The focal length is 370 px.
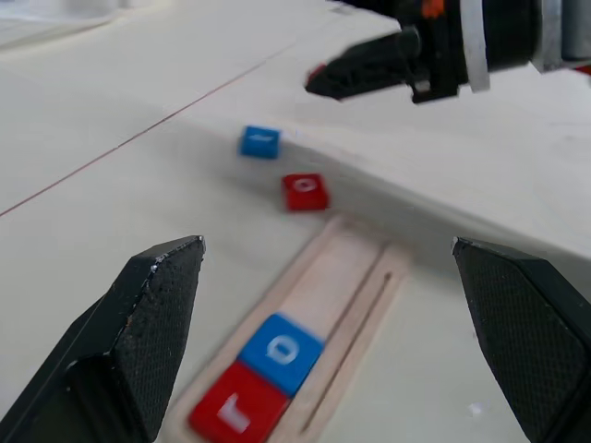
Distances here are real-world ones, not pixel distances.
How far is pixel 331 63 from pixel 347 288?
0.140 m

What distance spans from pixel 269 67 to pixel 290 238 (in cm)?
23.9

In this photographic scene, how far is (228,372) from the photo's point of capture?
0.162 m

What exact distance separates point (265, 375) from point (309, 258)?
77 mm

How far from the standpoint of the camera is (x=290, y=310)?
194 mm

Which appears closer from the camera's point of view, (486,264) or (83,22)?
(486,264)

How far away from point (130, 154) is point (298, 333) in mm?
180

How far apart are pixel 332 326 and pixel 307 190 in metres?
0.101

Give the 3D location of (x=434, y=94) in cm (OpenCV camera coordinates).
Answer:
(8.1, -7.5, 21.0)

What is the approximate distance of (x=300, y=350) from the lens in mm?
174

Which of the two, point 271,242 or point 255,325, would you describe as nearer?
point 255,325

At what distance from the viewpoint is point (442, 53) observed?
0.627 ft

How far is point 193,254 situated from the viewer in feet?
0.308

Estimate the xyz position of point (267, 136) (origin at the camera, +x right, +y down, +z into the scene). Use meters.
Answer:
(-0.022, -0.070, 0.292)

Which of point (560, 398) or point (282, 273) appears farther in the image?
point (282, 273)

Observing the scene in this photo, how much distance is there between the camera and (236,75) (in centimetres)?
37.0

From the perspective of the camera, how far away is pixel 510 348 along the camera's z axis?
7.6cm

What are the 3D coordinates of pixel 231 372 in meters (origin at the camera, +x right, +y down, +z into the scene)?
(-0.028, 0.067, 0.162)

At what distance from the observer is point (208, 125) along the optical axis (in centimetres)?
30.5

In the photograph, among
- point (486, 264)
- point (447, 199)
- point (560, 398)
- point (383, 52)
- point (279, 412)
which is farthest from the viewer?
point (447, 199)

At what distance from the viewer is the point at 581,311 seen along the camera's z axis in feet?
0.203

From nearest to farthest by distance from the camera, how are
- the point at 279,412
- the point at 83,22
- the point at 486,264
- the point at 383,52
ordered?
the point at 486,264
the point at 279,412
the point at 383,52
the point at 83,22

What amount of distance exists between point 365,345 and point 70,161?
227 mm
